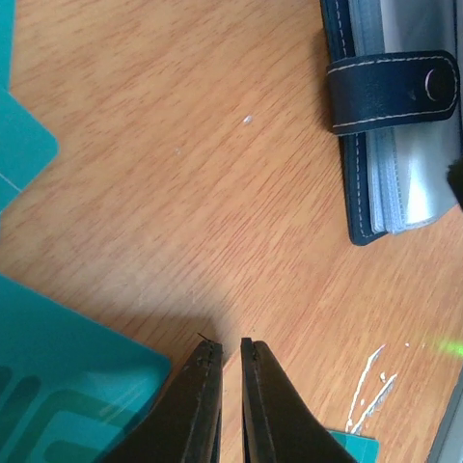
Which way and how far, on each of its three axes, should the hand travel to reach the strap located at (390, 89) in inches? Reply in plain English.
I'd say 1.8 in right, 2.4 in up and 1.9 in forward.
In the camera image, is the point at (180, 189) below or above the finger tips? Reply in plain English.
In the camera image, the point at (180, 189) is above the finger tips.
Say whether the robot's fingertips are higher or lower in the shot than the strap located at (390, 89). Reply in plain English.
The robot's fingertips are lower in the shot.
